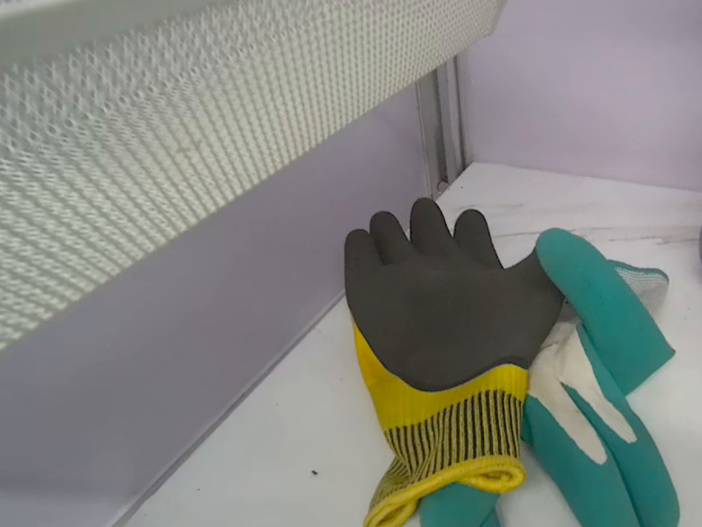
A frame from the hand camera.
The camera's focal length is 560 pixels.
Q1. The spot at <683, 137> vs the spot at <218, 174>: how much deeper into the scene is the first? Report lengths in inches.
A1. By about 9.4 inches.

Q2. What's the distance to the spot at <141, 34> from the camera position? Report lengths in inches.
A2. 4.7 inches from the camera.

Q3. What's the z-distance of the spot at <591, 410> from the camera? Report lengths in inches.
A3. That's 8.3 inches.

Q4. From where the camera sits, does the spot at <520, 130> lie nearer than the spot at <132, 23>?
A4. no

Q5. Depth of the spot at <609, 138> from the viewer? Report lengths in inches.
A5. Looks like 17.3 inches.

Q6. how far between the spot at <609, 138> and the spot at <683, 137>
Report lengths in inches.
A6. Somewhere around 2.3 inches.

